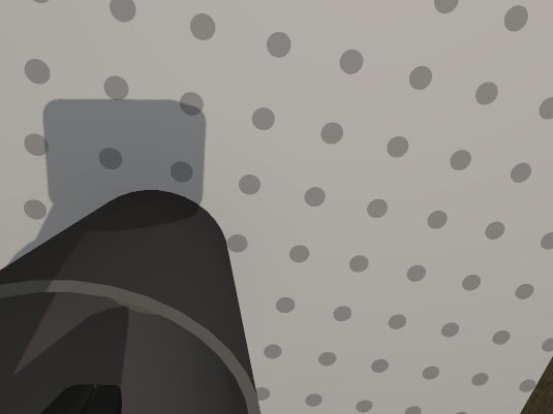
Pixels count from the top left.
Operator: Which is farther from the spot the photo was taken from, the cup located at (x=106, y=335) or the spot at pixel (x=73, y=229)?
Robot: cup located at (x=106, y=335)
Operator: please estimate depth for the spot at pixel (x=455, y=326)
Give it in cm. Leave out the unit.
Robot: 20.6
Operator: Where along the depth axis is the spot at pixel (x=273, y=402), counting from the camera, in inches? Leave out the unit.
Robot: 8.7
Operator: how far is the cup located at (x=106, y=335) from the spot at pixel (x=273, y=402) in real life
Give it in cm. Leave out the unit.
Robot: 9.6
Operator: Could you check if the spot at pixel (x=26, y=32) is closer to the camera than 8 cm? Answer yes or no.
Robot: No.
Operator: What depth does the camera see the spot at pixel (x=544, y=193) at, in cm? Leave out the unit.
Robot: 18.0
